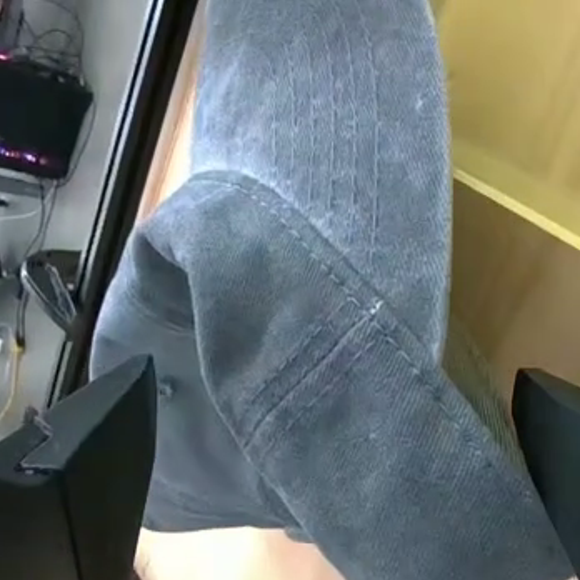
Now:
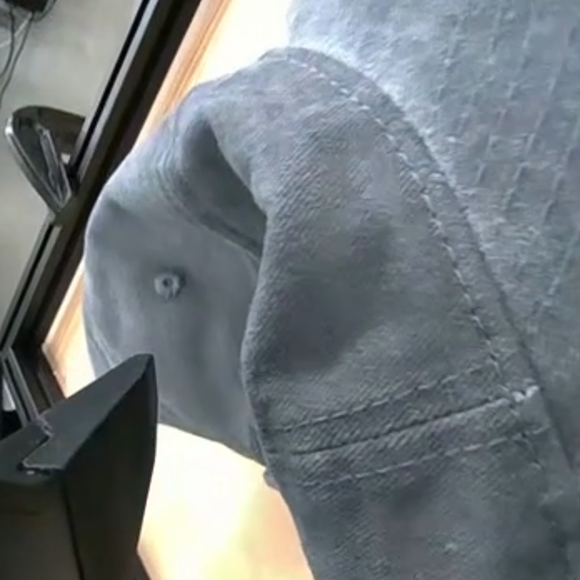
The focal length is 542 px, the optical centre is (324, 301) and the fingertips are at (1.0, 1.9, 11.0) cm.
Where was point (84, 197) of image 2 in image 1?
[87, 315]
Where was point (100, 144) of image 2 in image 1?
[94, 269]
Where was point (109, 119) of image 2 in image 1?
[99, 248]
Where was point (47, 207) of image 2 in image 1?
[59, 328]
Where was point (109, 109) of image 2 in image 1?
[98, 240]
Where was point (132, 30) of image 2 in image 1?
[106, 181]
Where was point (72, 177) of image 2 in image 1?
[76, 300]
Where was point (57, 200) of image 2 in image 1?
[66, 319]
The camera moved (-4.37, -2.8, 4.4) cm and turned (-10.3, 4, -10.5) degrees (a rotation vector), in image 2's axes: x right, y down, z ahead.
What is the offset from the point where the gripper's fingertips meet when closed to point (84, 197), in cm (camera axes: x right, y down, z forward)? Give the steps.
In image 1: (87, 315)
Lens distortion: small
With the camera's turn undone = (87, 315) rotated by (10.3, -4, 10.5) degrees = (46, 166)
Shift in x = 46 - 84 = -38 px
Pixels from centre = 46 - 324 = -278 px
Depth = (focal length * move right - pixels from centre * move ahead) / shift = (542 * (-4.37) - (-278) * 4.4) / (-38) = (-2368.54 - (-1223.2)) / (-38) = -1145.34 / (-38) = 30.1 cm
Right of the camera = (x - centre x) * depth / focal length = (84 - 324) * 30.1 / 542 = -13.3 cm
Down from the camera = (y - centre y) * depth / focal length = (197 - 301) * 30.1 / 542 = -5.8 cm
Offset = (right, down, depth) - fingertips = (-13.3, -5.8, 30.1) - (1.0, 1.9, 11.0) = (-14.3, -7.7, 19.1) cm
Between the fingers? no
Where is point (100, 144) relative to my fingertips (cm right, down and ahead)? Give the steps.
In image 1: (94, 269)
Lens distortion: small
With the camera's turn undone = (94, 269) rotated by (10.3, -4, 10.5) degrees = (59, 118)
Shift in x = 59 - 100 = -41 px
Pixels from centre = 59 - 324 = -265 px
Depth = (focal length * move right - pixels from centre * move ahead) / shift = (542 * (-4.37) - (-265) * 4.4) / (-41) = (-2368.54 - (-1166)) / (-41) = -1202.54 / (-41) = 29.3 cm
Right of the camera = (x - centre x) * depth / focal length = (100 - 324) * 29.3 / 542 = -12.1 cm
Down from the camera = (y - centre y) * depth / focal length = (144 - 301) * 29.3 / 542 = -8.5 cm
Offset = (right, down, depth) - fingertips = (-12.1, -8.5, 29.3) - (1.0, 1.9, 11.0) = (-13.1, -10.4, 18.3) cm
Between the fingers? no
